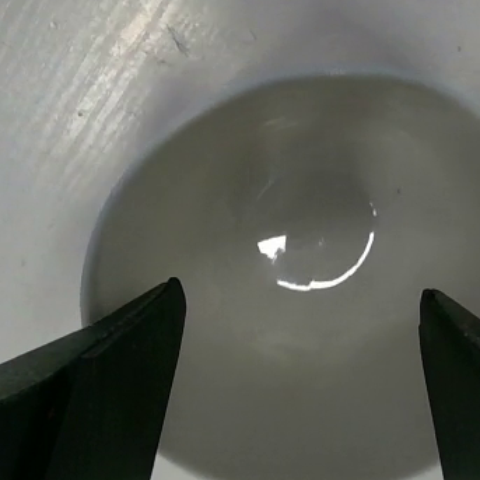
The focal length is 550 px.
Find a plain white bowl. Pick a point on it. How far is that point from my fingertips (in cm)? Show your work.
Where the fingertips would meet: pixel (300, 299), depth ~ 14.9 cm
Plain white bowl: pixel (316, 199), depth ~ 18.3 cm
Ahead = object depth - fingertip depth = 18.3 - 14.9 = 3.4 cm
Right of the fingertips ~ 0.4 cm
Down from the fingertips ~ -2.9 cm
Distance = sqrt(ahead**2 + right**2 + down**2) = sqrt(3.4**2 + 0.4**2 + (-2.9)**2) = 4.5 cm
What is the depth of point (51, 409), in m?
0.08
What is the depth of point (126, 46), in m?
0.16
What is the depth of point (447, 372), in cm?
11.6
